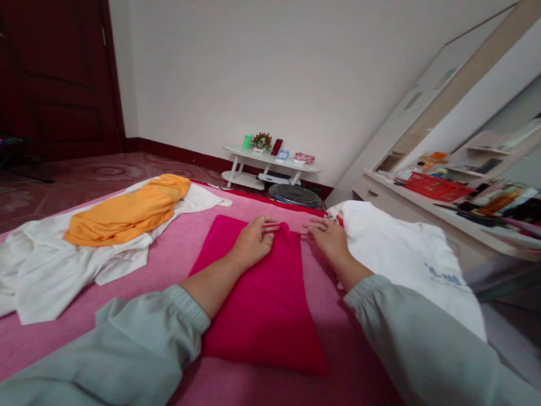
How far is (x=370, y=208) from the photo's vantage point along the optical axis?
1.666 ft

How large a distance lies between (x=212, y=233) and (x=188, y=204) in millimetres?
161

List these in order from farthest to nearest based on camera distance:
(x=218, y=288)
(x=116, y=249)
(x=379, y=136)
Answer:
1. (x=379, y=136)
2. (x=116, y=249)
3. (x=218, y=288)

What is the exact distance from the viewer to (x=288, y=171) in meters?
2.194

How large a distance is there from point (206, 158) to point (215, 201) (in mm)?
2091

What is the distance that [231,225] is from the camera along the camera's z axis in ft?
1.205

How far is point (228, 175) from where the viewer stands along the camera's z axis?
1.847m

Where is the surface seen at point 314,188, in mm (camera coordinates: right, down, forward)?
(529, -232, 2181)

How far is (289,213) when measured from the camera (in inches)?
22.02

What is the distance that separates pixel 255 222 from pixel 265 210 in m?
0.210

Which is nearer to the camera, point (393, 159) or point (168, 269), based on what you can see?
point (168, 269)

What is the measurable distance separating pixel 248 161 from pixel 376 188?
4.612ft

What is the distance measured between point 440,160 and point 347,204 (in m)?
1.103

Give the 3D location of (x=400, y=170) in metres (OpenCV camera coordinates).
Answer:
(0.925, -0.309, 1.335)

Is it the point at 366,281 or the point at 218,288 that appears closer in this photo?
the point at 218,288

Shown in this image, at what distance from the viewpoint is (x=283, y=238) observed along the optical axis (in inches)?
15.05

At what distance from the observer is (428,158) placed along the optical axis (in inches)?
47.97

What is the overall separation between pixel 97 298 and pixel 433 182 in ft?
4.128

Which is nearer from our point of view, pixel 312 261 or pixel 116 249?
pixel 116 249

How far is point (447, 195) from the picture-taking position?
0.842 metres

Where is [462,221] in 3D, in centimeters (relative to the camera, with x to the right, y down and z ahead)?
(56.8, 7.4, 57.3)

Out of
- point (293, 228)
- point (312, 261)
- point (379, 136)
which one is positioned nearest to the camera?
point (312, 261)

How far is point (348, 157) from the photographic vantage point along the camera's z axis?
183.4 centimetres
